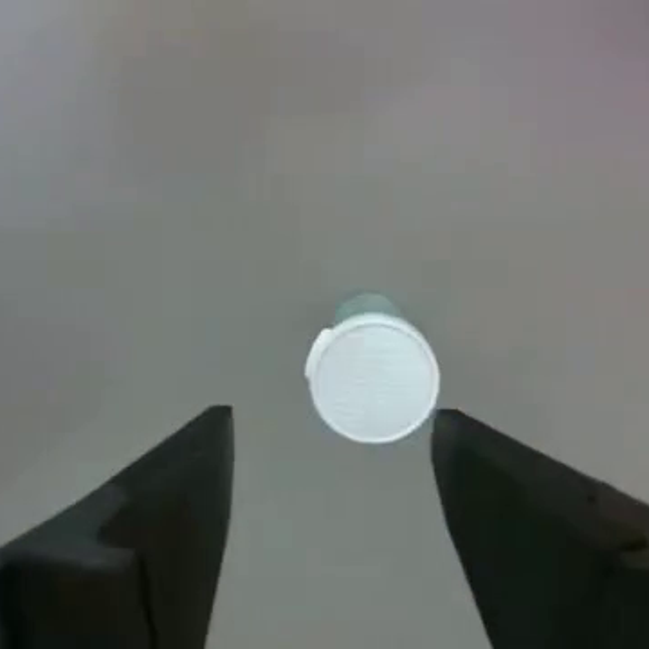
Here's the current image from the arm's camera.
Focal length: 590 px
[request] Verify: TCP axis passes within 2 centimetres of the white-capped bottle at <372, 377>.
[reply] Yes.
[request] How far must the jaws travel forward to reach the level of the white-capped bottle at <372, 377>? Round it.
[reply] About 2 centimetres, forward only.
